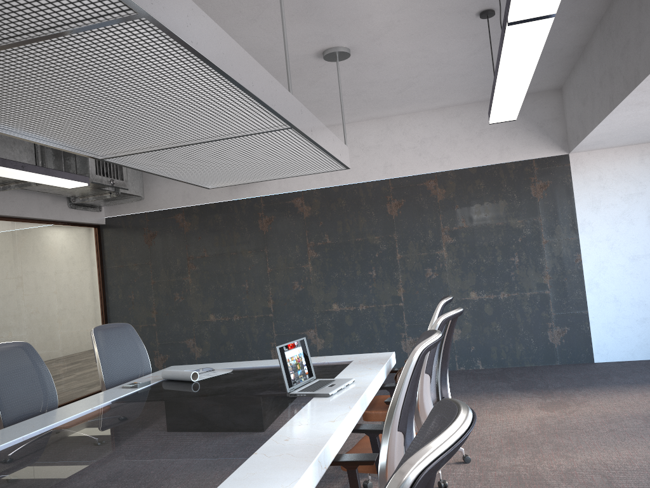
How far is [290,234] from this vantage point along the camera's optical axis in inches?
304

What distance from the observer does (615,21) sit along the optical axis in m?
4.50

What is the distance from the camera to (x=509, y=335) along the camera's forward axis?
7.00 m

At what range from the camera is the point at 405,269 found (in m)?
7.33

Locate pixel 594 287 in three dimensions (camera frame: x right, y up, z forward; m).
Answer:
(3.24, -0.52, 6.78)

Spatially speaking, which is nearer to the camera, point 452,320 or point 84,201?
point 452,320

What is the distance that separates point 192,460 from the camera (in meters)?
2.16

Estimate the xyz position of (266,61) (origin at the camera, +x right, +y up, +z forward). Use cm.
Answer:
(-53, 165, 508)

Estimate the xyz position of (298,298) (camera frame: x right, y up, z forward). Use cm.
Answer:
(-37, -75, 767)

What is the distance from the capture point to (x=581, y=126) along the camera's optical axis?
6082 mm

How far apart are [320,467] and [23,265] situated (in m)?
6.14

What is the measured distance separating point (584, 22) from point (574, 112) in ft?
5.18

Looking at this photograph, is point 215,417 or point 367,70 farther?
point 367,70

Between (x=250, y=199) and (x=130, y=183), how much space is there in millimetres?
1600

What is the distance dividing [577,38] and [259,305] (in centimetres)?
498

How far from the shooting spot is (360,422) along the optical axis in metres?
5.19

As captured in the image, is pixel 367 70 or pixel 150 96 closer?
pixel 150 96

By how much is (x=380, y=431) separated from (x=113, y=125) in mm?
2111

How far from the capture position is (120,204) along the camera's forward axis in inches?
329

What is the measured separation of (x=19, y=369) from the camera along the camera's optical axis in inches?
141

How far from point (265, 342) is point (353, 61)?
4.08 meters

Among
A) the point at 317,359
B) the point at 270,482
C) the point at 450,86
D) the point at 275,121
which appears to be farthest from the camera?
the point at 450,86

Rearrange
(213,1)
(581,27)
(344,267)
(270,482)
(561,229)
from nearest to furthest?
(270,482), (213,1), (581,27), (561,229), (344,267)
